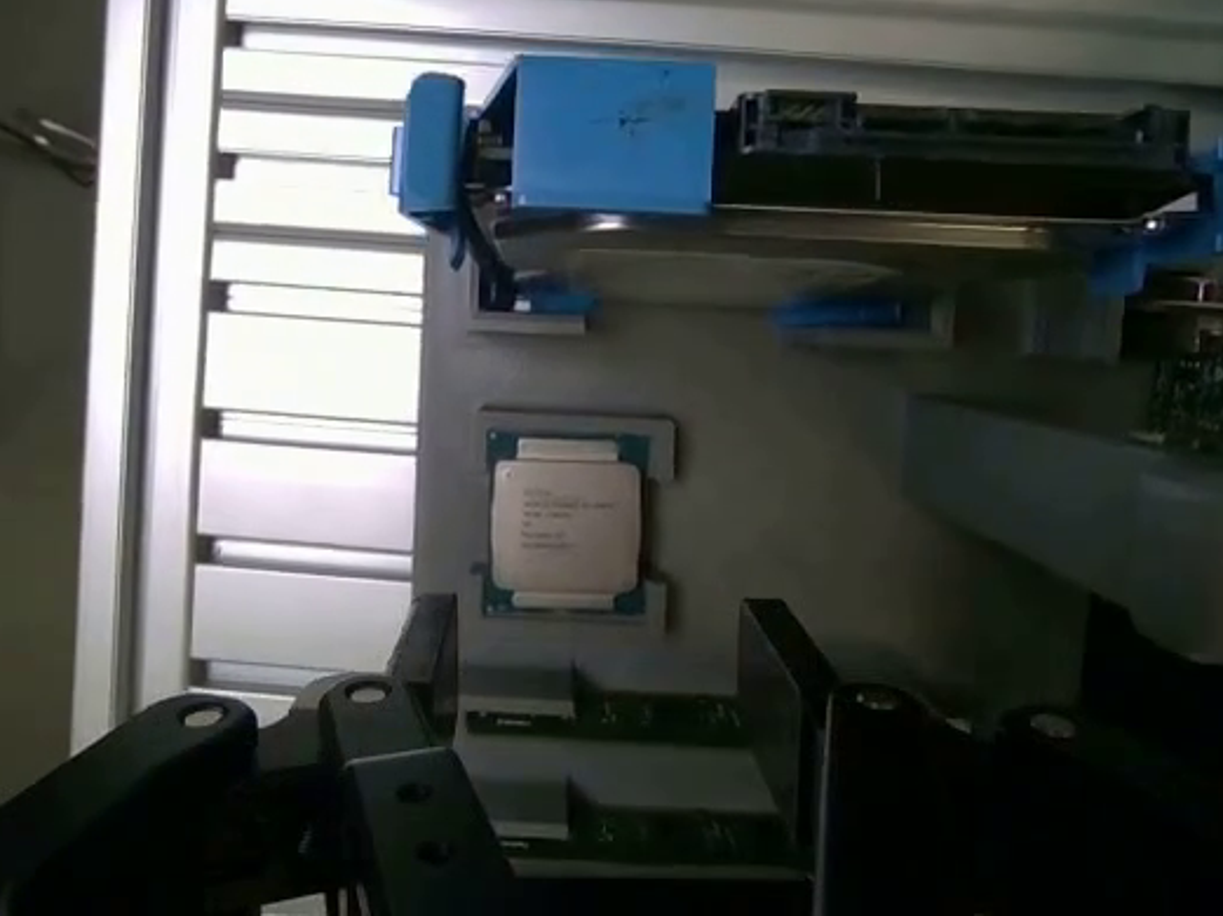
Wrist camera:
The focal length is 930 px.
Seen from the camera, the small square silver-topped cpu lies at a depth of 26.2cm.
The small square silver-topped cpu has a width of 4.2cm.
